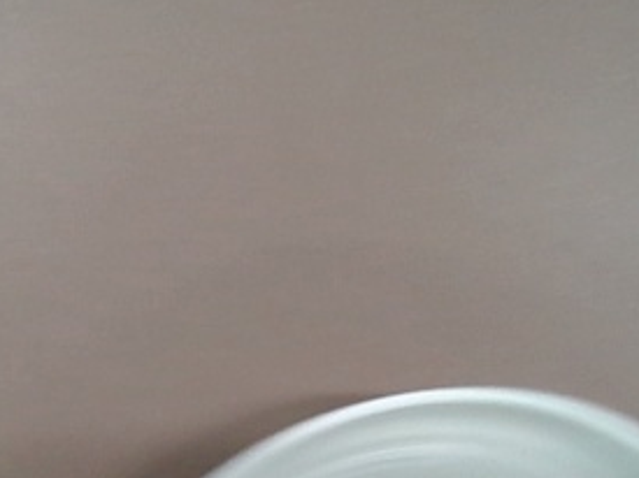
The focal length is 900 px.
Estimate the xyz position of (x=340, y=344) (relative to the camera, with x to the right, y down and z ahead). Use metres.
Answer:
(0.005, 0.028, 0.236)

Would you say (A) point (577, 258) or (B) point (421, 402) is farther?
(A) point (577, 258)

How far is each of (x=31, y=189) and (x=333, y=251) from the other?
7.9cm

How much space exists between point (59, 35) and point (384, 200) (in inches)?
3.64

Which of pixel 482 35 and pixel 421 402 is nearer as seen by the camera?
pixel 421 402

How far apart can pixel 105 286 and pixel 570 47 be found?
13.8 cm

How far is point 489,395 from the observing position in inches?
8.59

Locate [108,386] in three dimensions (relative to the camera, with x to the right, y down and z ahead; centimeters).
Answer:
(-5.4, 3.7, 22.2)

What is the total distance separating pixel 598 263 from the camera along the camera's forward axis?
254 mm

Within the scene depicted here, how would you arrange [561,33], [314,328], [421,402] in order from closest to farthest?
1. [421,402]
2. [314,328]
3. [561,33]

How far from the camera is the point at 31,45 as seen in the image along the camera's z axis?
0.224 meters

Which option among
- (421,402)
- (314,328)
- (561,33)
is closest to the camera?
(421,402)

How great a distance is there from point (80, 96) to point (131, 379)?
72 millimetres

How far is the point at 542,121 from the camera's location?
25.3 cm

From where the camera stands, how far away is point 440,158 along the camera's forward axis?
24.6cm

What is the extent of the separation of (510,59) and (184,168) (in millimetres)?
91

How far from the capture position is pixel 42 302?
0.220m

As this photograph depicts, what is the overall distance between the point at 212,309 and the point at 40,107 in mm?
66

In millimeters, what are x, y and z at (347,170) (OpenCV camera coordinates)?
(7, -17, 240)

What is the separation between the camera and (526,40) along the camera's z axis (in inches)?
9.97

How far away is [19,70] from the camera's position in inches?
8.76

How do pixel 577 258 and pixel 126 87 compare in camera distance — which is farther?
pixel 577 258

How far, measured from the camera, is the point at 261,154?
235 mm
